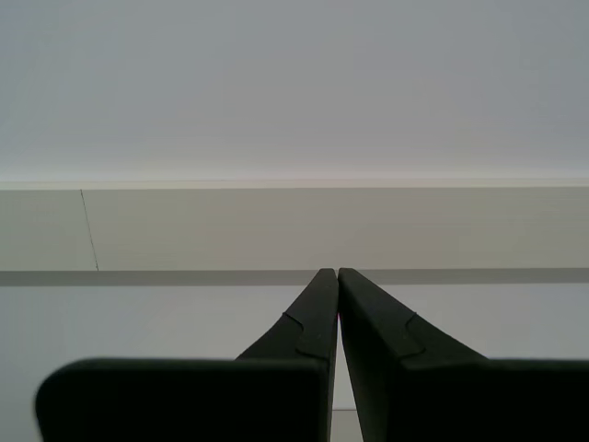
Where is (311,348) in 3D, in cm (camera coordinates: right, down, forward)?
(0.2, 2.1, 5.9)

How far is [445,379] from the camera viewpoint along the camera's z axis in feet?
0.137

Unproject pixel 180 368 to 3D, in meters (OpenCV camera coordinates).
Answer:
(-0.011, 0.014, 0.033)

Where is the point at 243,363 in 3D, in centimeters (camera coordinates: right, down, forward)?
(-0.5, 1.4, 3.4)

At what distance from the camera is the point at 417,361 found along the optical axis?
56 mm

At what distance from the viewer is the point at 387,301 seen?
7.9 cm

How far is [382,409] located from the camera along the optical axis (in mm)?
64

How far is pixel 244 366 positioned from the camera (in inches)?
1.34

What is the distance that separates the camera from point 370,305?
0.077m

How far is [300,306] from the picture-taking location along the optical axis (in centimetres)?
7.6

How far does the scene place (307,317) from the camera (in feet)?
0.232

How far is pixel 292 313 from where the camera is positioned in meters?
0.073
